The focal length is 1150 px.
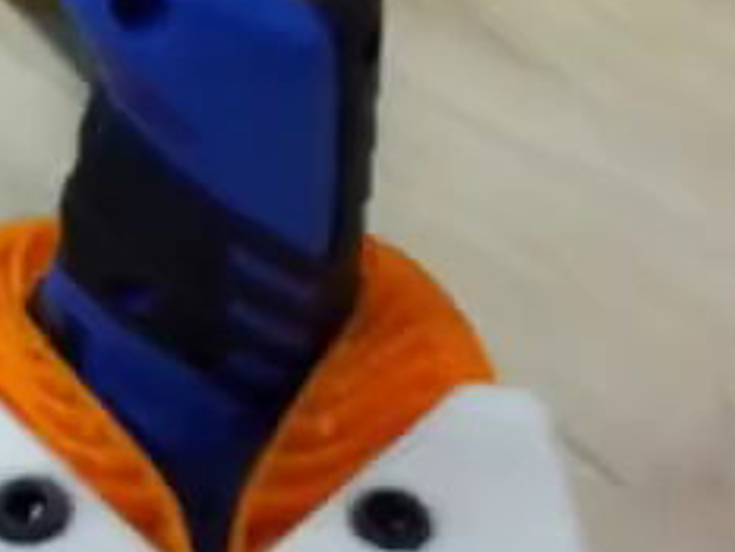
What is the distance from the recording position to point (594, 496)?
18.04 inches

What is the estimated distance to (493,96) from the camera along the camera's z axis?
597 millimetres

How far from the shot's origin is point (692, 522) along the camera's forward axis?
0.442 meters

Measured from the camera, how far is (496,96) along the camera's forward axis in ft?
1.956

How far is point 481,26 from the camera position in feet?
2.064

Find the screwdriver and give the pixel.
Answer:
(209,118)

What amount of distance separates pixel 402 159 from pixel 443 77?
5.8 centimetres

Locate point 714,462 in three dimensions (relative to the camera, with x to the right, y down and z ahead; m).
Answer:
(0.125, 0.068, 0.453)

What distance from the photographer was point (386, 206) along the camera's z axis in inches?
22.58

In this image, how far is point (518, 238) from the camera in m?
0.540

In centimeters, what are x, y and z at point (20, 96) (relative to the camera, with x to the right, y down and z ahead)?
(-22.5, -11.7, 72.3)

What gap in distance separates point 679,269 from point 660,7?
16.1 centimetres

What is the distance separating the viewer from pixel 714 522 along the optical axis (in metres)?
0.440
